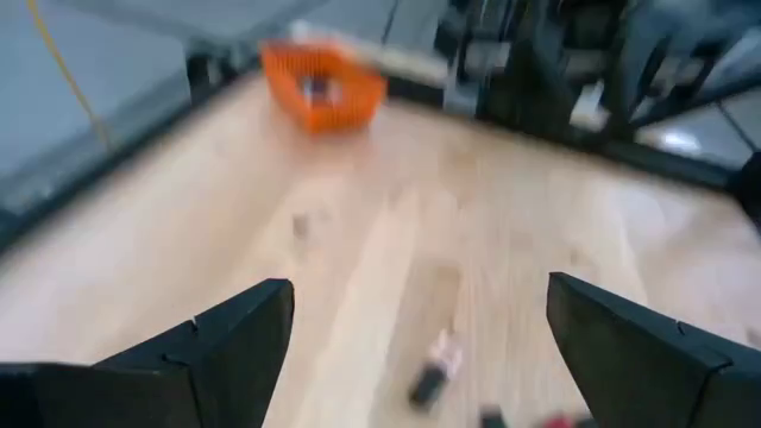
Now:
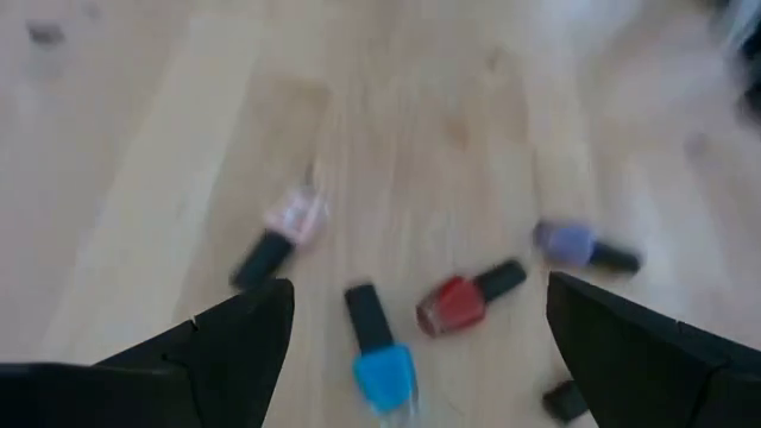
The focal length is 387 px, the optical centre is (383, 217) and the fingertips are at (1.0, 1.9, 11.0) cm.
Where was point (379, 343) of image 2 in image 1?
out of view
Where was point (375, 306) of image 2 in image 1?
out of view
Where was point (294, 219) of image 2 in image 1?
[444, 357]
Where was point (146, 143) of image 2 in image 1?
[352, 298]
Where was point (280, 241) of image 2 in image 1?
[435, 371]
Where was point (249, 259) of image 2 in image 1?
[419, 382]
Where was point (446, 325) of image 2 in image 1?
out of view
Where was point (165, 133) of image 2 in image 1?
[363, 293]
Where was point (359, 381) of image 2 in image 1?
out of view
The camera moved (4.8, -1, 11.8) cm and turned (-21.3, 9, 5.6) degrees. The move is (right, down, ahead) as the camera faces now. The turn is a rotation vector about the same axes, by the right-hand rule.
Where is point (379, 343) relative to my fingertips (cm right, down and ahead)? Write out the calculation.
In image 1: out of view, so can't triangulate
Depth by eye ≈ 16.9 cm
Right of the camera = (x - centre x) × depth / focal length = (379 - 383) × 16.9 / 387 = -0.2 cm
Down from the camera = (y - centre y) × depth / focal length = (343 - 217) × 16.9 / 387 = 5.5 cm
Offset = (right, down, depth) - fingertips = (-0.2, 5.5, 16.9) - (1.0, 1.9, 11.0) = (-1.2, 3.6, 5.9) cm
Between the fingers? no
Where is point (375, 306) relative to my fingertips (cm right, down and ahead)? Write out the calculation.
In image 1: out of view, so can't triangulate
Depth by eye ≈ 17.7 cm
Right of the camera = (x - centre x) × depth / focal length = (375 - 383) × 17.7 / 387 = -0.4 cm
Down from the camera = (y - centre y) × depth / focal length = (306 - 217) × 17.7 / 387 = 4.1 cm
Offset = (right, down, depth) - fingertips = (-0.4, 4.1, 17.7) - (1.0, 1.9, 11.0) = (-1.4, 2.2, 6.7) cm
Between the fingers? no
